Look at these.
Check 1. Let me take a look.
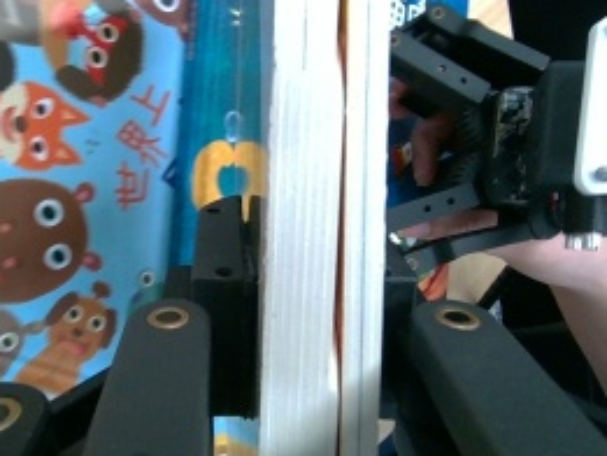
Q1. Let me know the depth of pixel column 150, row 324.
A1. approx. 0.073 m

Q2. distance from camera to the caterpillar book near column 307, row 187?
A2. approx. 0.072 m

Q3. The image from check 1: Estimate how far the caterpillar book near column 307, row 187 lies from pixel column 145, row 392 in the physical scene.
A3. approx. 0.035 m

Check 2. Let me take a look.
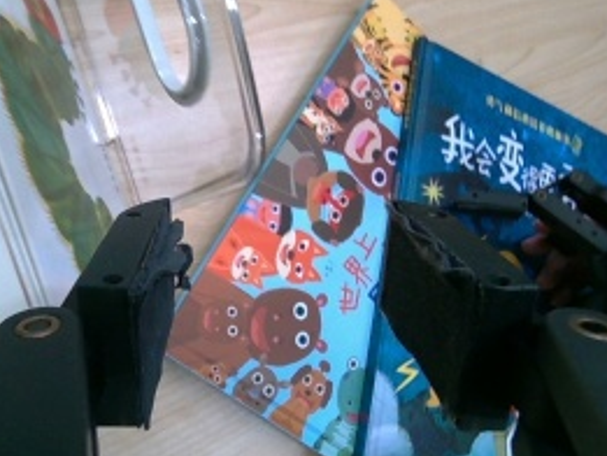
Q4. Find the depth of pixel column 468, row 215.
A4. approx. 0.349 m

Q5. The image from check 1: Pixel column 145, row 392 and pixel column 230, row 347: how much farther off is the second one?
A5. approx. 0.025 m

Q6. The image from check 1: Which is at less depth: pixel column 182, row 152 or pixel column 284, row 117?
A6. pixel column 284, row 117

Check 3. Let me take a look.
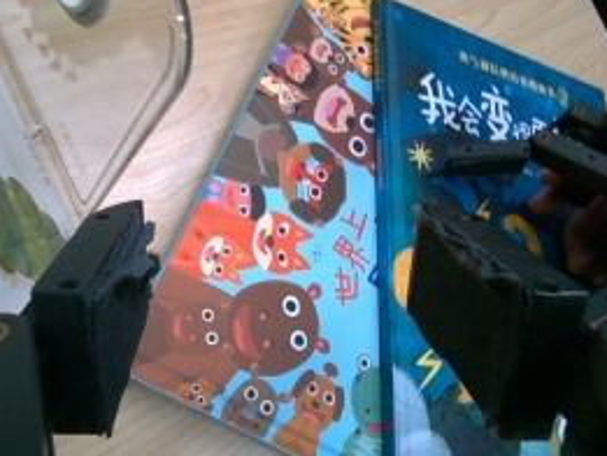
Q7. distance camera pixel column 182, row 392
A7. approx. 0.198 m

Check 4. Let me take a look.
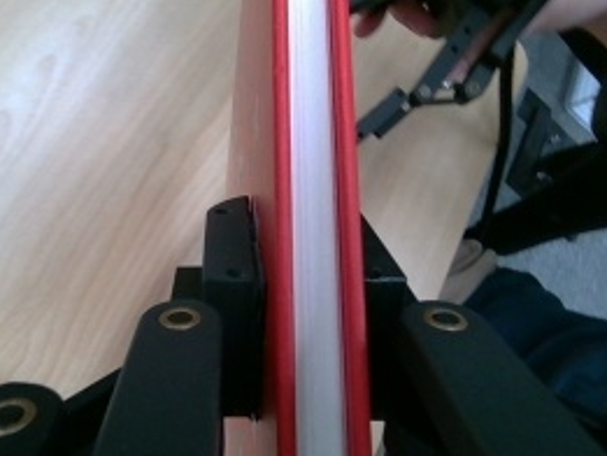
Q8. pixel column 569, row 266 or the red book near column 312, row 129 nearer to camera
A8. the red book near column 312, row 129

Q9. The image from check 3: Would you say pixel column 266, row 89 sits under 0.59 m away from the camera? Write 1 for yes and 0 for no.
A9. 1

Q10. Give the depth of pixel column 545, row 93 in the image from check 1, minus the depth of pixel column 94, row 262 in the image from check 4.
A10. -0.100 m

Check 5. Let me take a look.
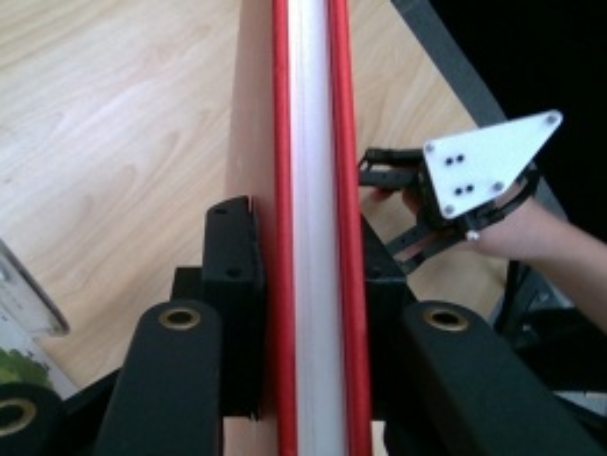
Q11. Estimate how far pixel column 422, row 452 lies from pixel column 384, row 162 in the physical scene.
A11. approx. 0.362 m

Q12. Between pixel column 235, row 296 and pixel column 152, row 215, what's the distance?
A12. approx. 0.317 m

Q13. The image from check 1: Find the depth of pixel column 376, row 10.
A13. approx. 0.074 m

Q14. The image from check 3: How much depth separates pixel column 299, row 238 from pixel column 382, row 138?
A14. approx. 0.038 m

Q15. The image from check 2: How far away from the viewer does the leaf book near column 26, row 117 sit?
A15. approx. 0.148 m

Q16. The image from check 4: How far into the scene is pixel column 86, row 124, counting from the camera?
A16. approx. 0.318 m

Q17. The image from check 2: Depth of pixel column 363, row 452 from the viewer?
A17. approx. 0.289 m

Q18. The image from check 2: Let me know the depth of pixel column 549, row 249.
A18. approx. 0.350 m

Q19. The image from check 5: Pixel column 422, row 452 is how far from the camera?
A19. approx. 0.073 m

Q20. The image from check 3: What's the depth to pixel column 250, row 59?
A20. approx. 0.283 m

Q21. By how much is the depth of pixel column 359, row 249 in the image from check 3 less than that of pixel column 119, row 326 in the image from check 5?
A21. 0.081 m

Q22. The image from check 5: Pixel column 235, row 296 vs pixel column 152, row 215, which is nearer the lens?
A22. pixel column 235, row 296

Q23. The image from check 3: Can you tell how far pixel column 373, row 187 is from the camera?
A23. approx. 0.281 m

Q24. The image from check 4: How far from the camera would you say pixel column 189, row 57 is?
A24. approx. 0.366 m

